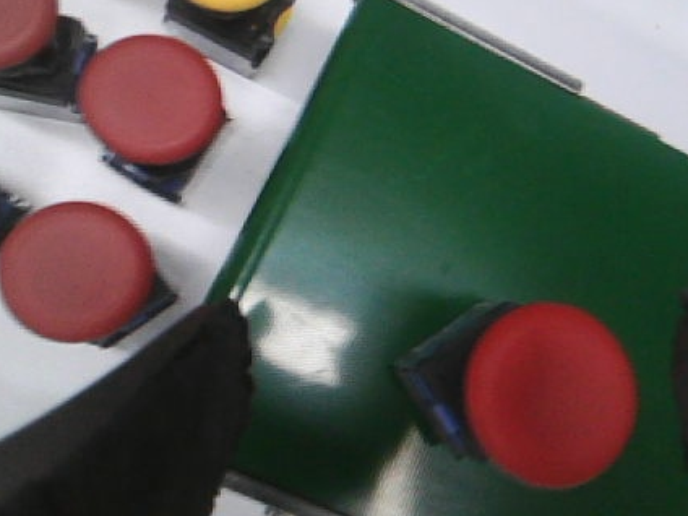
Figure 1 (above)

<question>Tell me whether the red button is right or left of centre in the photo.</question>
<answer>right</answer>
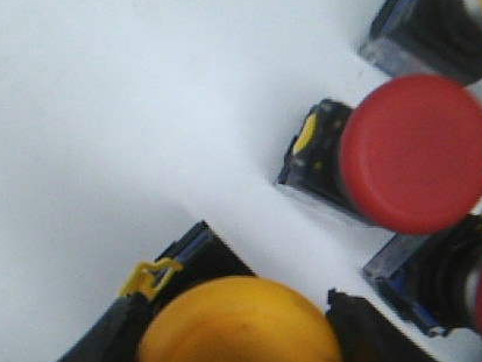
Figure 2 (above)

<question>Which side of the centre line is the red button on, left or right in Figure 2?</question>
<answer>right</answer>
